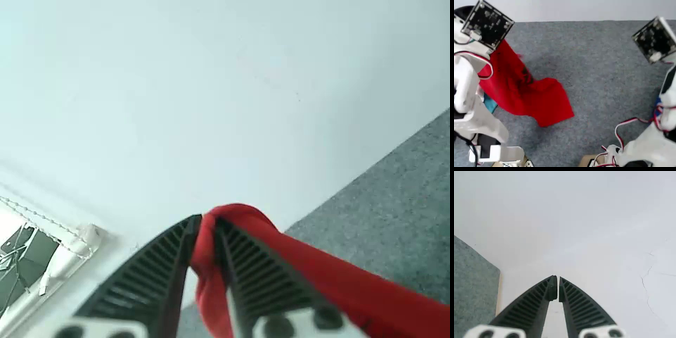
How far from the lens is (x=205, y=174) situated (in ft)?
1.537

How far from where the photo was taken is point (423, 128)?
45.6cm

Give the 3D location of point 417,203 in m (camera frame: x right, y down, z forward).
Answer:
(0.248, 0.046, 0.403)

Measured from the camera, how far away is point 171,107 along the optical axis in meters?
0.398

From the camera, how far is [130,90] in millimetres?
380

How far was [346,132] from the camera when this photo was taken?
19.19 inches

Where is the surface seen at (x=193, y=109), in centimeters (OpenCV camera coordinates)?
(-3.2, -7.1, 40.3)

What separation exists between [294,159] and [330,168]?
0.064 metres

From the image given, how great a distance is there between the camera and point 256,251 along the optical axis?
0.353 ft

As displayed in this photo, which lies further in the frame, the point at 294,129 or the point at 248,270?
the point at 294,129

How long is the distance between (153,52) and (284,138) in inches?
8.63

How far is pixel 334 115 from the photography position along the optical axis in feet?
1.536

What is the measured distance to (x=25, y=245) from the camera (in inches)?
21.23

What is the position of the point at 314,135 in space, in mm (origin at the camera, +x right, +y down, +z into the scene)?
(143, -46, 478)

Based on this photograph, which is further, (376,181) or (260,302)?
(376,181)

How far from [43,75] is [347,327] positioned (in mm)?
387

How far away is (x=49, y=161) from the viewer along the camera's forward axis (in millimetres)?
420

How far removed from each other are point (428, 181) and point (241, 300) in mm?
416

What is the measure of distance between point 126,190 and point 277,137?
0.232 m

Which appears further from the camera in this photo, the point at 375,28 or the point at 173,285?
the point at 375,28

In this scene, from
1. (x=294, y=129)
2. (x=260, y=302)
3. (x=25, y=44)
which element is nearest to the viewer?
(x=260, y=302)

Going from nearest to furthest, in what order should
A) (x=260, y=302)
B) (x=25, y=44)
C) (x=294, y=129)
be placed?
(x=260, y=302)
(x=25, y=44)
(x=294, y=129)

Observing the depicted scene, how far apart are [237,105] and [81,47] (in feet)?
0.625
